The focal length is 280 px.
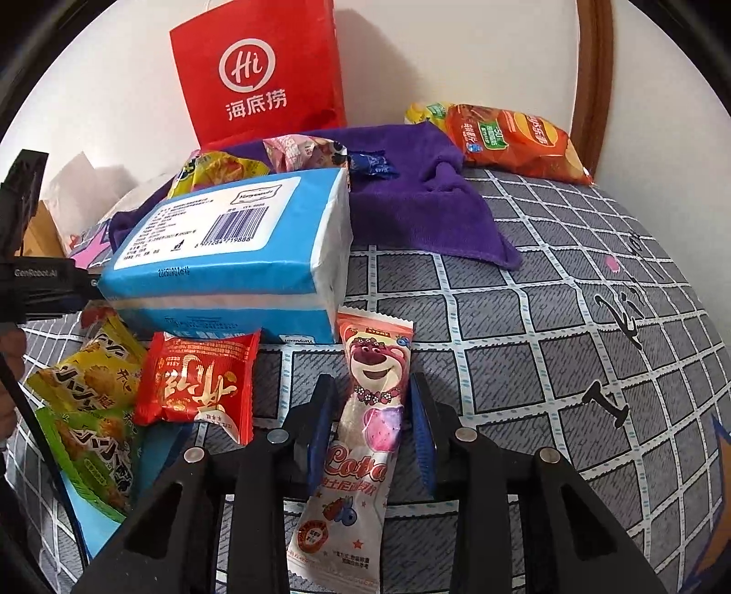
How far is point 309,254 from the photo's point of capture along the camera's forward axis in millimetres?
101

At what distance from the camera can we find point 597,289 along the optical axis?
0.487 ft

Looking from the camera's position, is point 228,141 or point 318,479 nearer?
point 318,479

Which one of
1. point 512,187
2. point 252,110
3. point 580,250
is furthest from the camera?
point 252,110

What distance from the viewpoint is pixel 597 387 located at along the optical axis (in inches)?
4.23

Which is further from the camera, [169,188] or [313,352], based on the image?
[169,188]

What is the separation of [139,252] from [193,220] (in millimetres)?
39

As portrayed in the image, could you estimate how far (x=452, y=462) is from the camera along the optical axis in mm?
69

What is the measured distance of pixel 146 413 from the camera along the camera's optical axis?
0.100m

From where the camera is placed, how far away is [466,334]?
0.139 meters

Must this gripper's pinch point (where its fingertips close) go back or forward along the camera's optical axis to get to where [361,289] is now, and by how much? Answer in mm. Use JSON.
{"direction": "forward", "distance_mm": 36}

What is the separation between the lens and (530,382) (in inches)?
4.62

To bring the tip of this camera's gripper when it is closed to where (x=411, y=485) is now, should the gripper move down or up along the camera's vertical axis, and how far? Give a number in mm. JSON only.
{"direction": "down", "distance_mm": 31}

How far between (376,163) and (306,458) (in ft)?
0.855

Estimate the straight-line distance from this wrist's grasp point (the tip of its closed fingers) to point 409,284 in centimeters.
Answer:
6.7

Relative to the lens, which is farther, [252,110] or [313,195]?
[252,110]

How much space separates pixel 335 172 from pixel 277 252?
0.069 m

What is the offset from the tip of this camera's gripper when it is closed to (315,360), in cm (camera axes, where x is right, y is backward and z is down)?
(-2.8, -0.3, -1.3)

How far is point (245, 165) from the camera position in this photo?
240mm

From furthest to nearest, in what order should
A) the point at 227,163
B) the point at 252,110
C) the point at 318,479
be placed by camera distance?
the point at 252,110
the point at 227,163
the point at 318,479

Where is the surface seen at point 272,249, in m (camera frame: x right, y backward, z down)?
(-0.039, -0.103, -0.024)

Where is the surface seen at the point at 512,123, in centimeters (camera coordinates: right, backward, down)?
(17.1, -25.3, -22.9)

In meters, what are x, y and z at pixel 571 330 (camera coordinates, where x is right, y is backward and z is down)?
(0.115, -0.131, 0.011)

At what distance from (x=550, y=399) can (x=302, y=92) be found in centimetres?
41.1

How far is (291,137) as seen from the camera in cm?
20.2

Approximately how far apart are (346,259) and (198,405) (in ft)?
0.380

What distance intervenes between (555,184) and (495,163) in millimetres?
84
